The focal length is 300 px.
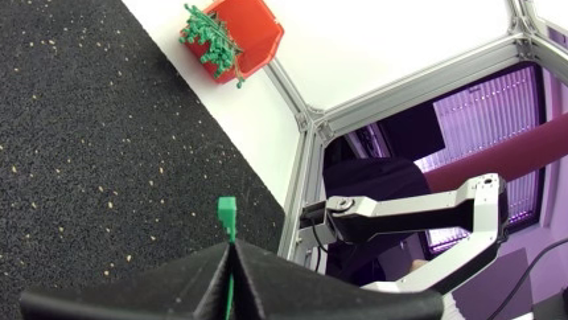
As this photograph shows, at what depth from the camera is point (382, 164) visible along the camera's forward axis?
1142 mm

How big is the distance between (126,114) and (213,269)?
323 millimetres

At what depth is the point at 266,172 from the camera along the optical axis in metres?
0.602

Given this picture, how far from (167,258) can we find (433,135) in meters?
2.063

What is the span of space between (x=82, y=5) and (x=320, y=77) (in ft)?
2.112

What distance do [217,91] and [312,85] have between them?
371 mm

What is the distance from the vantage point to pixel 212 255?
84 mm

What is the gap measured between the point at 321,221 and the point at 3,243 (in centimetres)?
49.6

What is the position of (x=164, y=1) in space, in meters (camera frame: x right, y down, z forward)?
(-0.222, -0.315, 0.496)

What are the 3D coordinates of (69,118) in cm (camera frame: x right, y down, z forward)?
(-22.3, -4.6, 25.4)

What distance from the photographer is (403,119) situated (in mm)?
1946

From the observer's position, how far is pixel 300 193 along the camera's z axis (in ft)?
2.078

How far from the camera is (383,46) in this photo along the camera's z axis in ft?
2.437

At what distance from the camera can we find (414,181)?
43.24 inches

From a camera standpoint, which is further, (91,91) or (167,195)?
(167,195)

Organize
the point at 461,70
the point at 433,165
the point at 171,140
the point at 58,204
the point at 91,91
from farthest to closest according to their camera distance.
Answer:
1. the point at 433,165
2. the point at 461,70
3. the point at 171,140
4. the point at 91,91
5. the point at 58,204

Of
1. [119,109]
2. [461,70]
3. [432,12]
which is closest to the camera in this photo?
[119,109]

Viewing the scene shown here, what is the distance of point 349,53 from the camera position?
2.532 feet

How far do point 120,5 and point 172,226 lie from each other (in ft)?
1.137

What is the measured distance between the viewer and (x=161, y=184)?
13.53 inches

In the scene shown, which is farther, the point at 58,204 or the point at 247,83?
the point at 247,83

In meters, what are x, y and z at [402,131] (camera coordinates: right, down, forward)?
(0.840, -0.199, 1.997)

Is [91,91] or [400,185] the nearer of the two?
[91,91]
